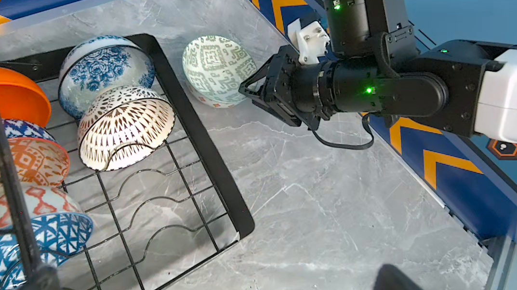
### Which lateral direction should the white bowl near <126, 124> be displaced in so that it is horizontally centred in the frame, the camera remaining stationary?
Right.

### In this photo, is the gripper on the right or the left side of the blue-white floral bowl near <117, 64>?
Right.

